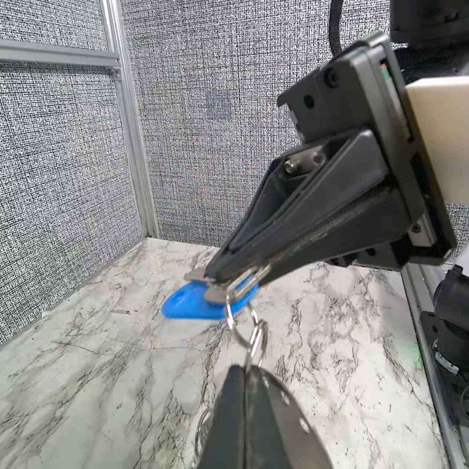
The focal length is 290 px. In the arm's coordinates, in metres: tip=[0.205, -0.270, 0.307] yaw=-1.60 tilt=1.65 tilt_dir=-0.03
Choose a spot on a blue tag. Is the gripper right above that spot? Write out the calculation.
Blue tag: at (187, 304)
Where the gripper would land: below the picture
Error right in the picture ≈ -0.020 m
Error up in the picture ≈ 0.028 m
Picture right, in the arm's axes = (cos(yaw), sin(yaw)) = (cos(-1.60), sin(-1.60)) = (-0.029, -1.000)
Picture up, in the arm's axes = (-sin(yaw), cos(yaw)) = (1.000, -0.029)
Move = error right * picture right + error up * picture up = -0.020 * (-0.029, -1.000) + 0.028 * (1.000, -0.029) = (0.029, 0.019) m
Target = tip + move = (0.205, -0.270) + (0.029, 0.019) = (0.234, -0.251) m
Distance to move = sqrt(0.029^2 + 0.019^2) = 0.035 m
Lined up (within 0.02 m)? 0.035 >= 0.02, so no
